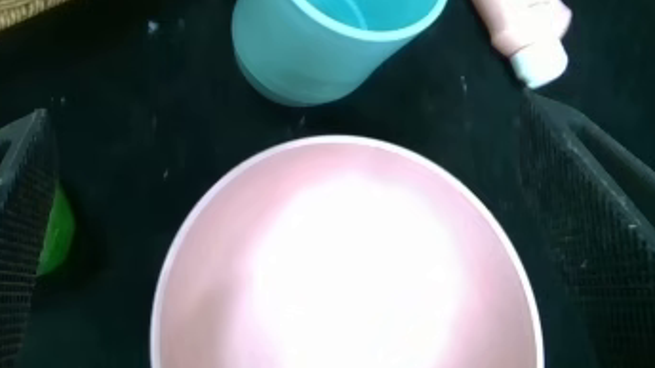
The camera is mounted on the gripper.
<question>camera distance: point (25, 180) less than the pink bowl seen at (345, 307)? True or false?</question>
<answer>true</answer>
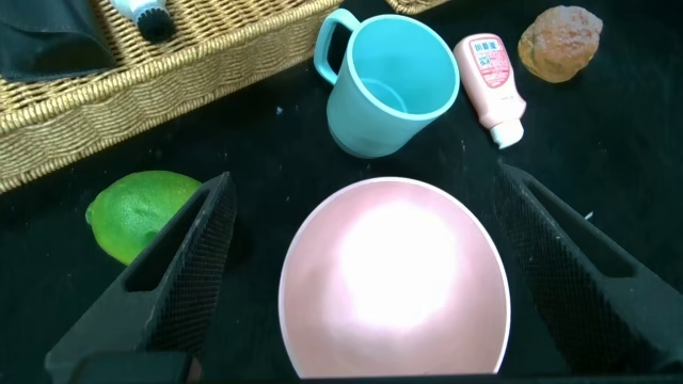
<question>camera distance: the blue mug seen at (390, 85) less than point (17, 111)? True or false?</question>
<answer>false</answer>
